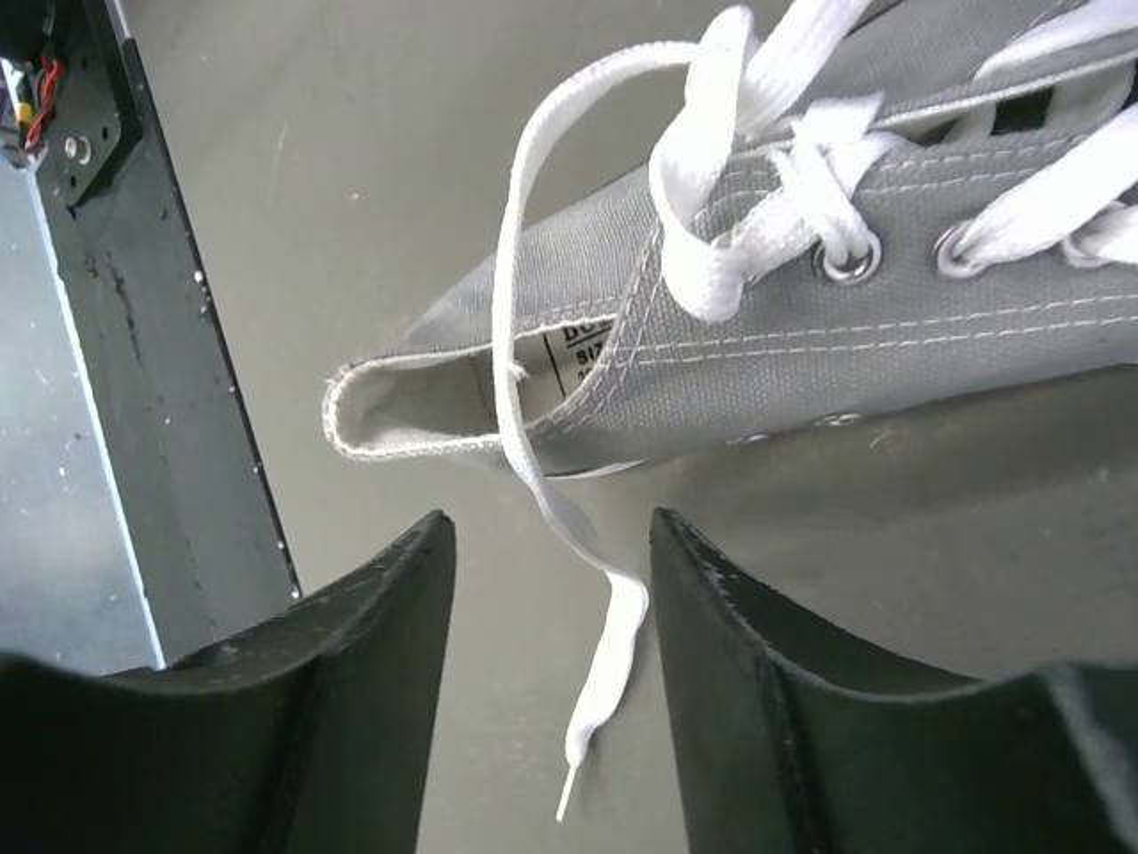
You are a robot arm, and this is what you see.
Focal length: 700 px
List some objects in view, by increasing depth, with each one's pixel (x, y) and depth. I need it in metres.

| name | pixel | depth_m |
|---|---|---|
| gray canvas shoe | [927, 201] | 0.098 |
| white shoelace | [737, 86] | 0.099 |

